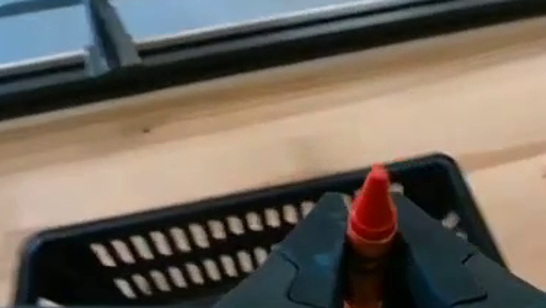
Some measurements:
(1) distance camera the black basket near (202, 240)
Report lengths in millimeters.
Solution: Estimated at 185 millimeters.
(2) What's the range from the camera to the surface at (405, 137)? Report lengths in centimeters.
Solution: That's 24.5 centimeters.
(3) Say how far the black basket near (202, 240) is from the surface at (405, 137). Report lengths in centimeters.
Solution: They're about 12.2 centimeters apart.
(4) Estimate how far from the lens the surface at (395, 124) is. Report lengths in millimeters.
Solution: Somewhere near 250 millimeters.
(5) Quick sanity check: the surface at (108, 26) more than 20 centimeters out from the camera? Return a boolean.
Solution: True
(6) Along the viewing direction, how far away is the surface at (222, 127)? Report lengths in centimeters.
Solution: Approximately 25.9 centimeters.
